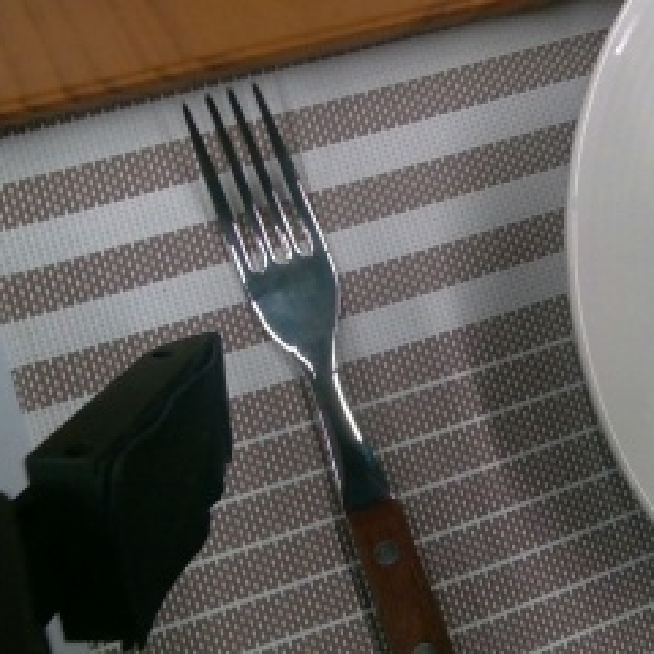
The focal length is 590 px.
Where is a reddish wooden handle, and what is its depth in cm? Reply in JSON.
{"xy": [423, 625], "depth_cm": 14.2}
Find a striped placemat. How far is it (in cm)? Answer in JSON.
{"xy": [426, 118], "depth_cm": 16.1}
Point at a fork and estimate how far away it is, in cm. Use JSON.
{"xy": [273, 238], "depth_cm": 15.4}
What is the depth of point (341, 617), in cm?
15.4
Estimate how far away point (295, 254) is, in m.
0.153
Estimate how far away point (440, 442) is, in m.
0.158
